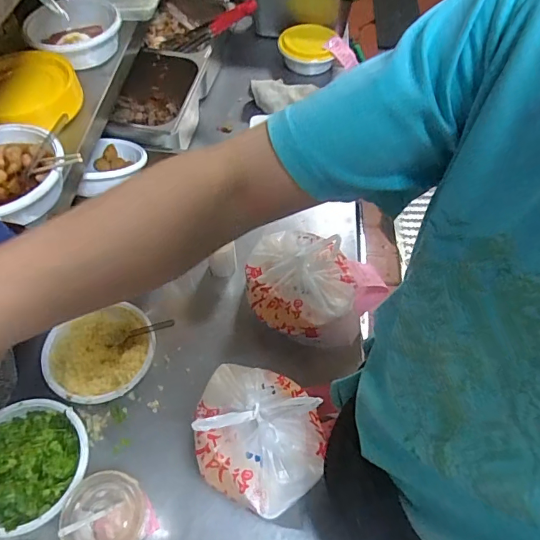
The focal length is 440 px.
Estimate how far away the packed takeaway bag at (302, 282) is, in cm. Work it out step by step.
Opposite edges: (302, 231), (302, 343)
Physical size: about 18.3 cm
Apparent size = 343 - 231 = 112 px
Depth = focal length * physical size / apparent size = 440 * 18.3 / 112 = 71.9 cm
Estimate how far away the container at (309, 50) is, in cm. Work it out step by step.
Opposite edges: (278, 36), (333, 36)
Physical size: about 15.0 cm
Apparent size = 333 - 278 = 55 px
Depth = focal length * physical size / apparent size = 440 * 15.0 / 55 = 120.0 cm
